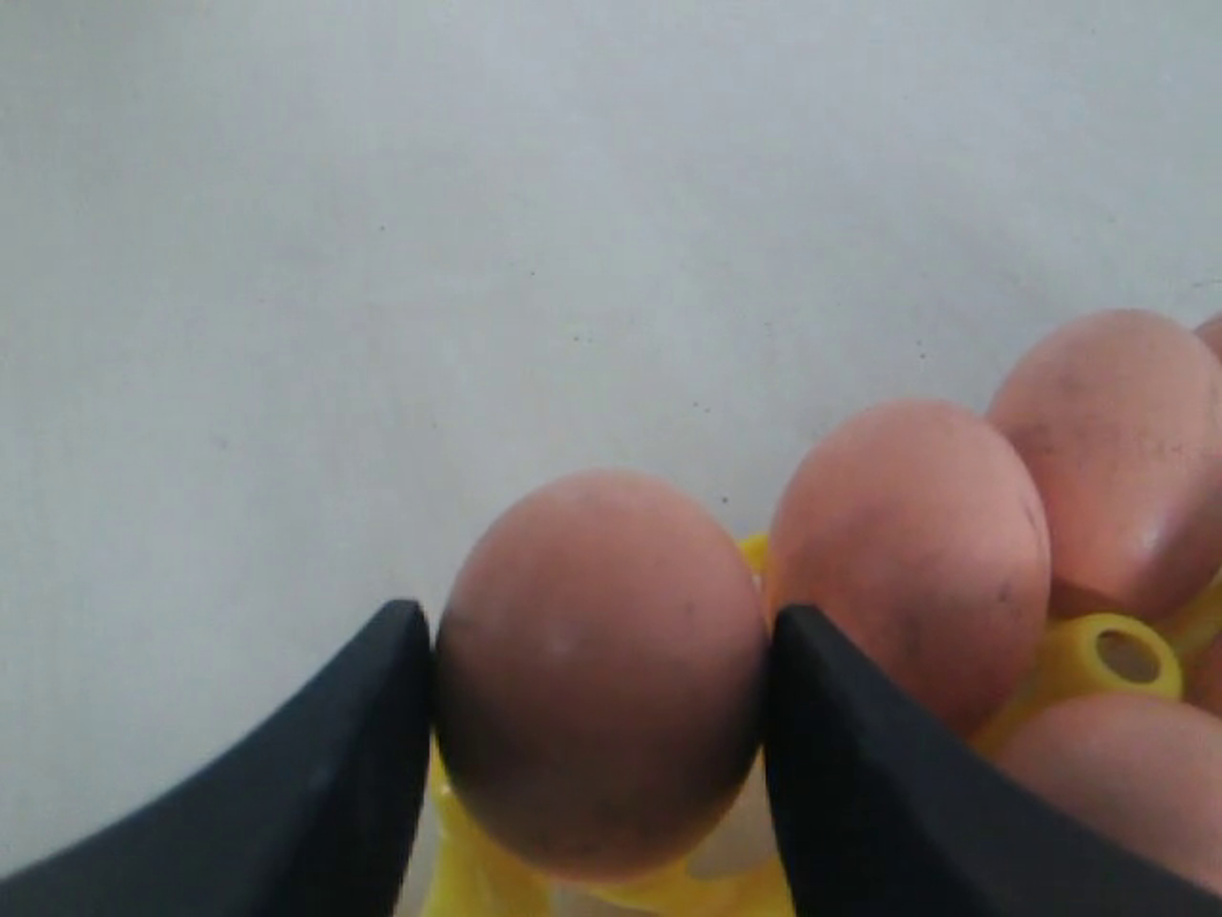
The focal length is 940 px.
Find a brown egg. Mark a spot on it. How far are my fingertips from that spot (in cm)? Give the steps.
Where the fingertips would meet: pixel (602, 667), depth ~ 12.0 cm
Brown egg: pixel (604, 629), depth ~ 10.0 cm
Ahead = object depth - fingertip depth = 10.0 - 12.0 = -2.0 cm
Right of the fingertips ~ 0.0 cm
Down from the fingertips ~ -0.9 cm
Straight-line distance = sqrt(ahead**2 + right**2 + down**2) = sqrt((-2.0)**2 + 0.0**2 + (-0.9)**2) = 2.2 cm
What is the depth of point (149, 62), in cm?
35.8
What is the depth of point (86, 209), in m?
0.293
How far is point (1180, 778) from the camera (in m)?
0.105
